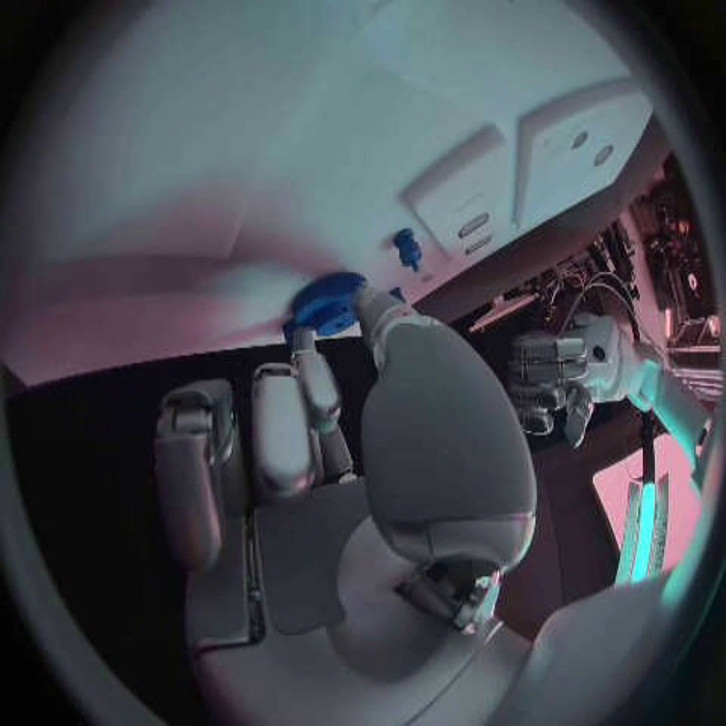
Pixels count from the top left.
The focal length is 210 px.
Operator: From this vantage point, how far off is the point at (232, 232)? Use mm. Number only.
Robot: 63
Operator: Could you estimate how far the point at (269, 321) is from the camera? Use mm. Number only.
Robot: 149
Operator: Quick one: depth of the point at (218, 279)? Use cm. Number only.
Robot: 8.3
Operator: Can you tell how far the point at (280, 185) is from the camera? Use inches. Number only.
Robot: 2.2
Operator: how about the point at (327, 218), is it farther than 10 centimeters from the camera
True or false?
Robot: false
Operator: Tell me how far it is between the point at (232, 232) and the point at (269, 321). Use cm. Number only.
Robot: 9.0
